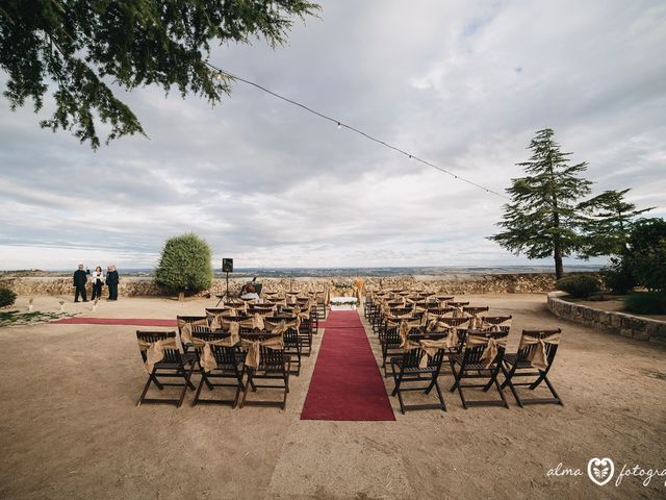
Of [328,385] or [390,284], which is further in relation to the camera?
[390,284]

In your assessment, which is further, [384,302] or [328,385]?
[384,302]

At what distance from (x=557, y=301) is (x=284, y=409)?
10525 millimetres

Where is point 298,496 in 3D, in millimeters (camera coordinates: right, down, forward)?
(-273, 1929, 2066)

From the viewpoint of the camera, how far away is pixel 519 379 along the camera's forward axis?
13.9 ft

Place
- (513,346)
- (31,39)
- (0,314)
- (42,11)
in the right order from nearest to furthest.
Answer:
1. (42,11)
2. (31,39)
3. (513,346)
4. (0,314)

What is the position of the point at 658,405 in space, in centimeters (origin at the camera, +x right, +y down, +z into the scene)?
(414, 198, 335)

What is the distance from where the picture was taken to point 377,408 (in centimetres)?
339

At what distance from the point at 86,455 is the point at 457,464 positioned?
3478mm

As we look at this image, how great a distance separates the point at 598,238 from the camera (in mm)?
14484

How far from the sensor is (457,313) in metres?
6.24

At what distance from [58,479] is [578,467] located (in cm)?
453

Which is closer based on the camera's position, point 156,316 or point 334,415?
point 334,415

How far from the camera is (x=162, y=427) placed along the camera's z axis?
2.97 meters

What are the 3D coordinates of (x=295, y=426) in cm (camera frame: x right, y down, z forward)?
(-43, 201, 300)

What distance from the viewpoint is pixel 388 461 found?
2.45 meters

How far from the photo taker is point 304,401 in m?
3.59

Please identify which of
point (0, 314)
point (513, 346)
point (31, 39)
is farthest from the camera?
point (0, 314)

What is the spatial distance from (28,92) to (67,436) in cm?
482

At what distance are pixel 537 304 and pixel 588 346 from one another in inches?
271

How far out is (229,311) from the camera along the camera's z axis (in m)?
5.52

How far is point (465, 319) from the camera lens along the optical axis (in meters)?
4.43

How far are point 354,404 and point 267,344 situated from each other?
140 cm
